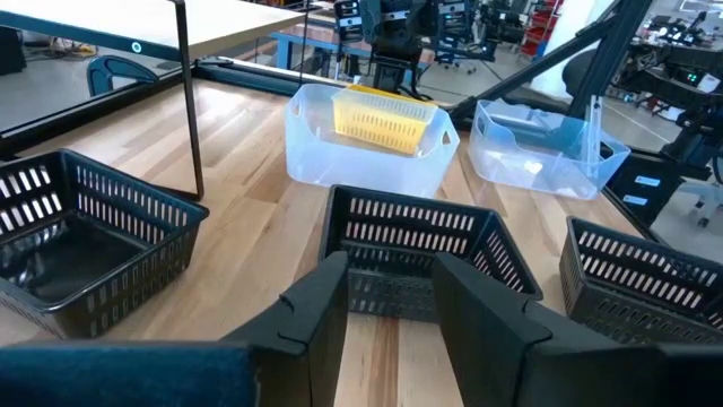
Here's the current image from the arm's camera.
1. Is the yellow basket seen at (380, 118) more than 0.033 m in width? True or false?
true
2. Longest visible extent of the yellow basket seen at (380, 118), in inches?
5.3 in
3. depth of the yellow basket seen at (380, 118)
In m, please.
0.530 m
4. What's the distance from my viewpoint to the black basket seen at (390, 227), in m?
0.340 m
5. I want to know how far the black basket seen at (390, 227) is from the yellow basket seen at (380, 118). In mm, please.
240 mm
